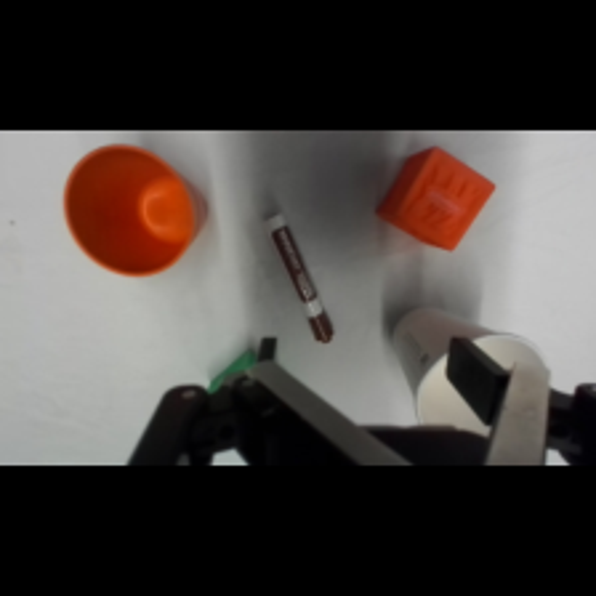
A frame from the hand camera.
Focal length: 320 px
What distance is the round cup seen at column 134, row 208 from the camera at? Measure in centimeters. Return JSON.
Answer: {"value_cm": 26.7}
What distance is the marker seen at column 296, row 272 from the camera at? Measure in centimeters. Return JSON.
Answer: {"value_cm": 27.7}
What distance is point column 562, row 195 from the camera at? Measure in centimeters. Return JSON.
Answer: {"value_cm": 28.3}
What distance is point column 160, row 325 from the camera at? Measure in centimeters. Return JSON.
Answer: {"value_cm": 30.3}
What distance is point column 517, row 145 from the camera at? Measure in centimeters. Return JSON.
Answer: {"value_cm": 27.1}
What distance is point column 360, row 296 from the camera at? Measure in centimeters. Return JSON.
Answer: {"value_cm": 30.2}
